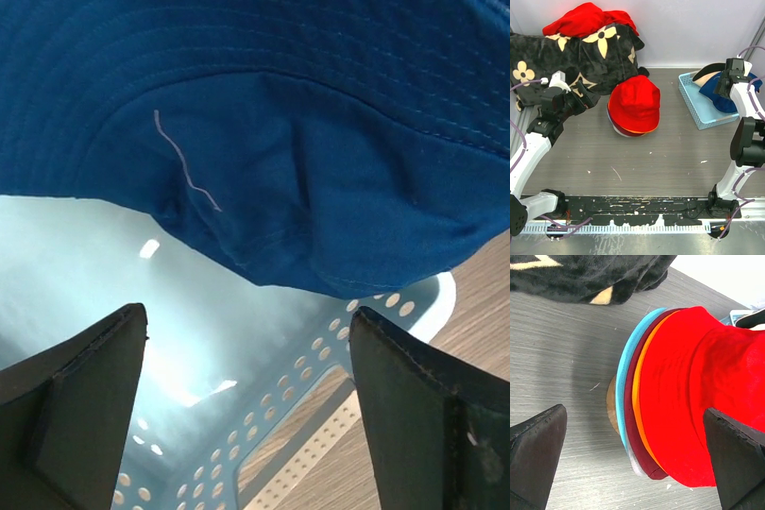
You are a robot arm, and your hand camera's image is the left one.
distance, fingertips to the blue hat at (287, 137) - 61 mm
